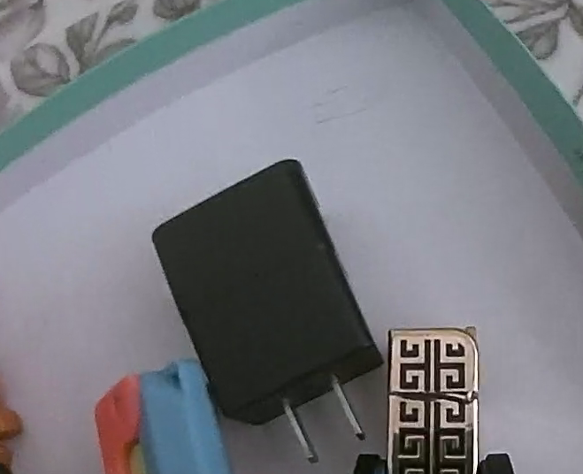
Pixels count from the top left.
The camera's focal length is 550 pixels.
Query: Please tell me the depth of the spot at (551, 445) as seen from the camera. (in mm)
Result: Roughly 113mm from the viewpoint.
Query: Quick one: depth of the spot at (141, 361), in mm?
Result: That's 154mm.
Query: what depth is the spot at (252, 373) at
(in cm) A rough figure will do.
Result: 11cm from the camera.
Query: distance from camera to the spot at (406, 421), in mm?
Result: The camera is 109mm from the spot at (406, 421).
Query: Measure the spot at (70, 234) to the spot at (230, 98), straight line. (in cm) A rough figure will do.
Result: Roughly 7cm in a straight line.
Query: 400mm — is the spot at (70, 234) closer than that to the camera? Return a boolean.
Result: true
